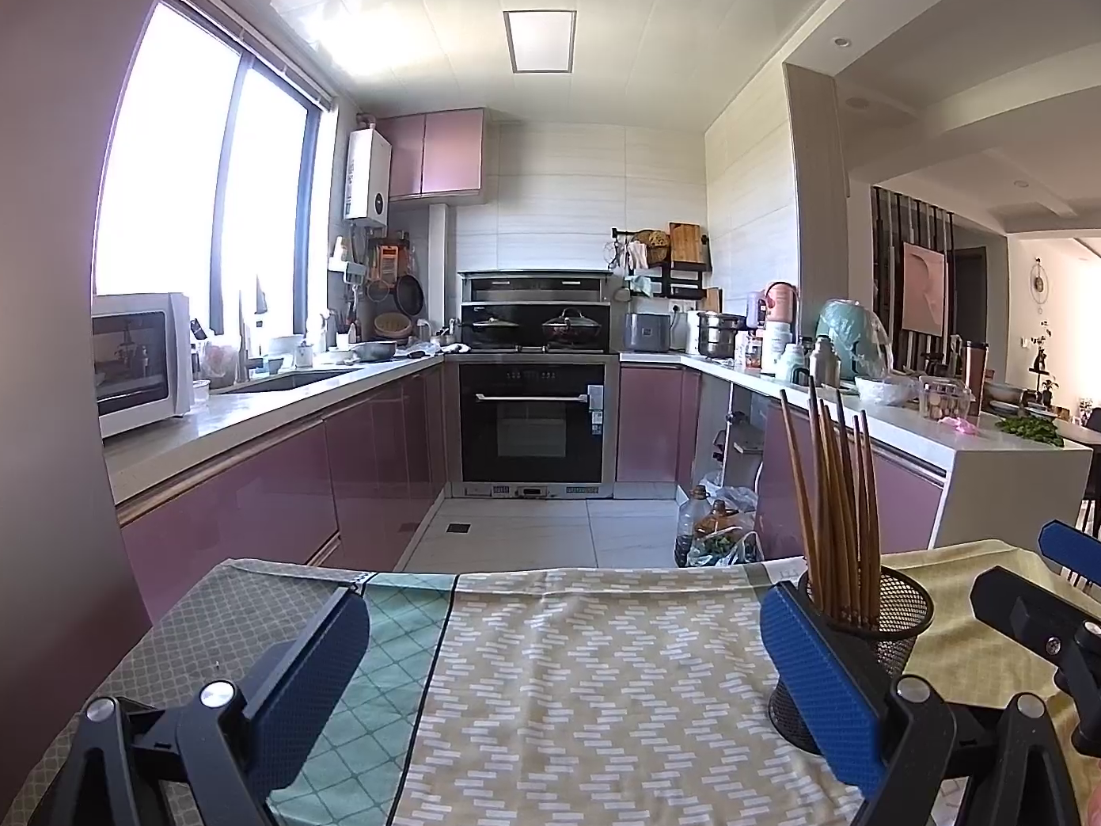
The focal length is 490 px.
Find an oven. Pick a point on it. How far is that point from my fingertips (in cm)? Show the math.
Where the fingertips would meet: pixel (562, 578), depth ≈ 13.1 cm
Oven: pixel (531, 429), depth ≈ 253.3 cm
Forward = object depth - fingertip depth = 253.3 - 13.1 = 240.2 cm
Right of the fingertips ≈ -16.7 cm
Down from the fingertips ≈ -14.6 cm
Straight-line distance = √(forward² + right² + down²) = √(240.2² + (-16.7)² + (-14.6)²) = 241.2 cm
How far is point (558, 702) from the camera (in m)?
0.289
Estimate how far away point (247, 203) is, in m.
1.528
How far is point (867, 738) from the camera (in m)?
0.056
